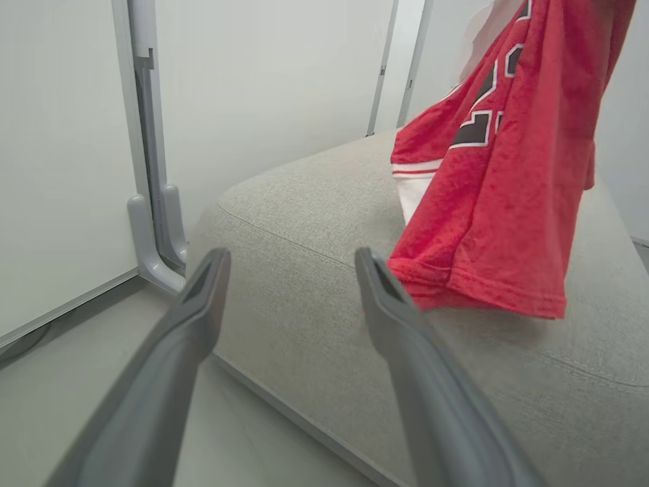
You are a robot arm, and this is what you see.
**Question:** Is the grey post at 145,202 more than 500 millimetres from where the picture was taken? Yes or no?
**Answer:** yes

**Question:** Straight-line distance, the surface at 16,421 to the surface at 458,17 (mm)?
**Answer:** 1574

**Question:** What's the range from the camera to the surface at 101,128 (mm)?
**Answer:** 523

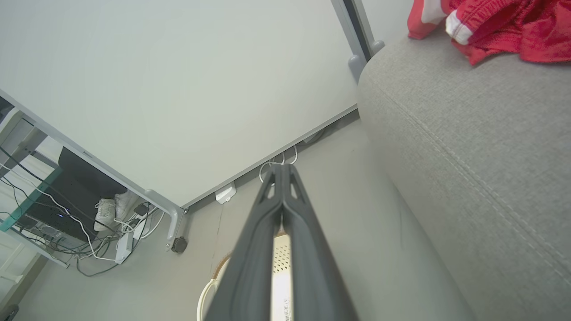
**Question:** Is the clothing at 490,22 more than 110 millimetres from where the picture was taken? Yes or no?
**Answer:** yes

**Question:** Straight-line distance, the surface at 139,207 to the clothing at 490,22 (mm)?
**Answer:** 1679

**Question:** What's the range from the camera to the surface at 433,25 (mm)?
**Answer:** 295

